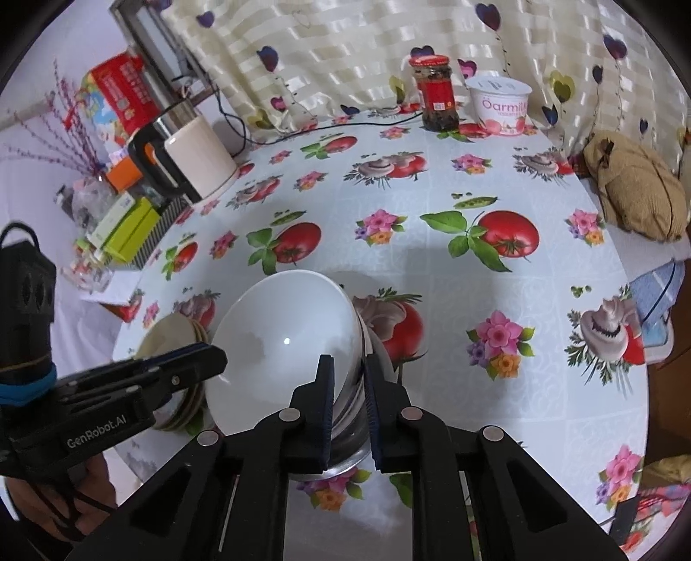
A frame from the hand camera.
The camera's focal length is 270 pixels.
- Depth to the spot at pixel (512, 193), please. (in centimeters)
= 25.1
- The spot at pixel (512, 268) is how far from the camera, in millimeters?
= 207
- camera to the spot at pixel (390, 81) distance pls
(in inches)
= 15.9
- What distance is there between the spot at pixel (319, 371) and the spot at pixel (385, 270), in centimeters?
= 16.7
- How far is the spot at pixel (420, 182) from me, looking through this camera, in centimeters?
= 30.9
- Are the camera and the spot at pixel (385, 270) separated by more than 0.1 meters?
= yes
